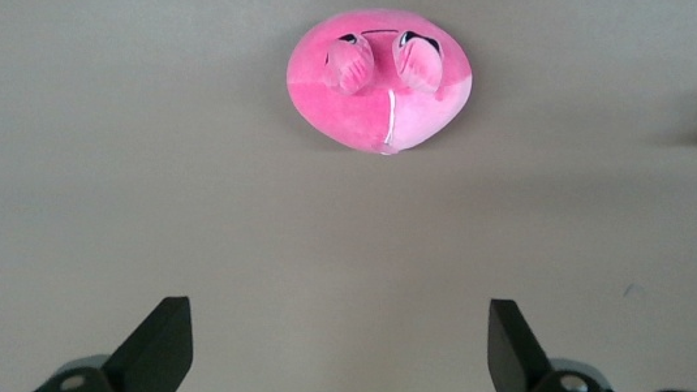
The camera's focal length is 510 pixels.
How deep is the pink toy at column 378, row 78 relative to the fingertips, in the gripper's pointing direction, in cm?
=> 30.8 centimetres in the pointing direction.
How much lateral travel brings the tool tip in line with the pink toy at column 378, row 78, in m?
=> 0.016 metres right, roughly.
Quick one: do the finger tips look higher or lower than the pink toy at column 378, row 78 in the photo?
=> In the photo, the finger tips appear lower than the pink toy at column 378, row 78.
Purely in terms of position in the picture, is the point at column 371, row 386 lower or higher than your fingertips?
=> In the picture, the point at column 371, row 386 appears lower than the fingertips.
